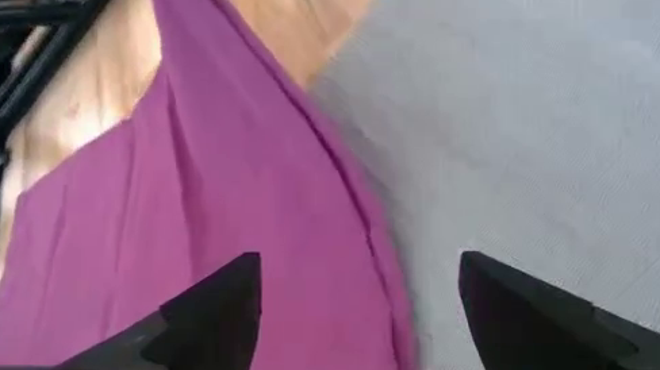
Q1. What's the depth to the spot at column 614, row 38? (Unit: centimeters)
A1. 17.3

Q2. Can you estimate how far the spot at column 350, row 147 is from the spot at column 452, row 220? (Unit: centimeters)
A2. 7.1

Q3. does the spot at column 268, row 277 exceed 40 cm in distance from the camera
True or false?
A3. false

